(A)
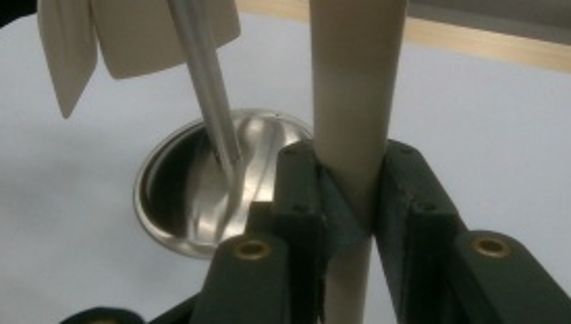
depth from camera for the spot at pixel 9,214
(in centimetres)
33.4 cm
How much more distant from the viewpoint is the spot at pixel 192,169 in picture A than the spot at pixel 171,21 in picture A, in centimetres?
5.3 cm
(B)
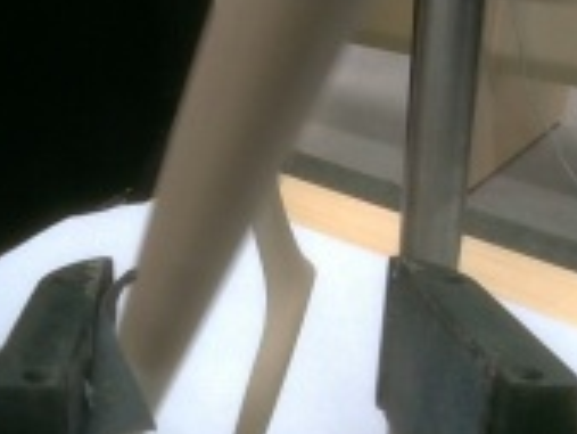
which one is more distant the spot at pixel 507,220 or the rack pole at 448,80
the spot at pixel 507,220
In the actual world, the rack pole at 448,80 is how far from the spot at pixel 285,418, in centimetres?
26.0 cm
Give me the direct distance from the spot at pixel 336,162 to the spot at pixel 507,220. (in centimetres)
46.5 cm
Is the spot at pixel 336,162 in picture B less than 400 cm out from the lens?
yes
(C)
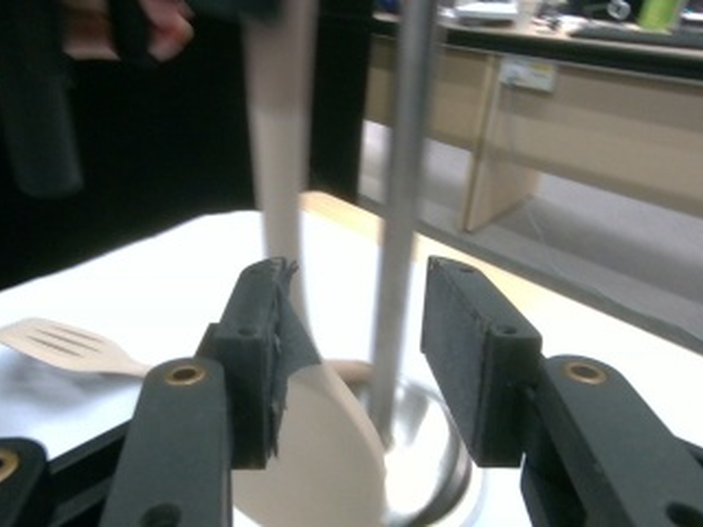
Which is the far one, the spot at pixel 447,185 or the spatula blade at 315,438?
the spot at pixel 447,185
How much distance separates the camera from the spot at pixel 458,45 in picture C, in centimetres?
144.4 cm
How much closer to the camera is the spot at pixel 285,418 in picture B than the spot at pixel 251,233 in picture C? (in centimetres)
16.2 cm
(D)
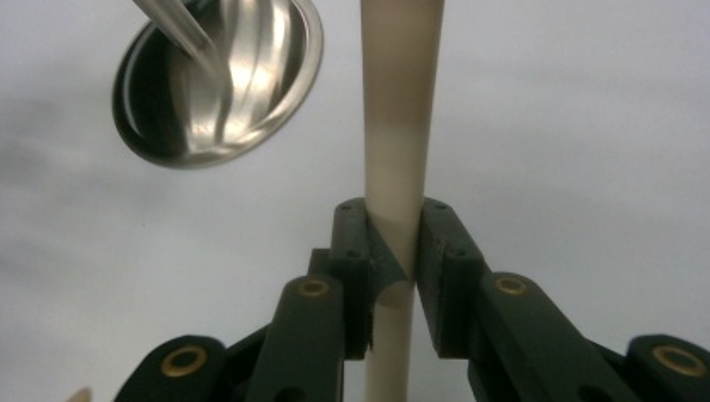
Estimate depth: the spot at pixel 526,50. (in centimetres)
19.4 cm
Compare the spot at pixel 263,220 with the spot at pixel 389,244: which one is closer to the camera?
the spot at pixel 389,244
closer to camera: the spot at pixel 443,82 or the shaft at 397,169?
the shaft at 397,169
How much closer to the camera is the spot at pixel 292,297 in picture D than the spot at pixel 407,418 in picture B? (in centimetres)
2.8 cm
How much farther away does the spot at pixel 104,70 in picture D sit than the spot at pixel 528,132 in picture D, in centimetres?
8.5 cm
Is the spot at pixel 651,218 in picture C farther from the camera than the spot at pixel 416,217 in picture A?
yes
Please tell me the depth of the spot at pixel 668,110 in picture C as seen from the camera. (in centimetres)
139.6 cm
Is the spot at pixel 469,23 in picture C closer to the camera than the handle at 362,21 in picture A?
no
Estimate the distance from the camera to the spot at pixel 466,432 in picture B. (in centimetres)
8.0 cm
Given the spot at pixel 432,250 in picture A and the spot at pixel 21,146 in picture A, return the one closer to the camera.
the spot at pixel 432,250 in picture A
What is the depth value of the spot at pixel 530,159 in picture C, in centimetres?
168.8 cm
